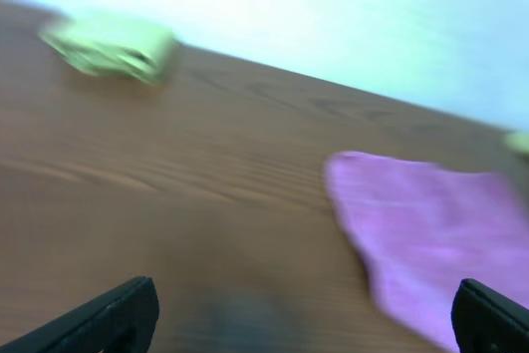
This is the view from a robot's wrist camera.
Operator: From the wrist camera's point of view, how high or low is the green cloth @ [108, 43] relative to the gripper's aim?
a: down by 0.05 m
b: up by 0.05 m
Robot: b
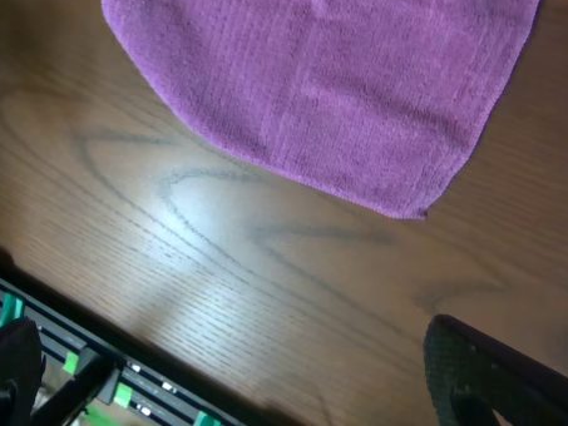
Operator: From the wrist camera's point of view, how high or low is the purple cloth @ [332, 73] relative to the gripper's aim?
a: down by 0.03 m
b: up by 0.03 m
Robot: b
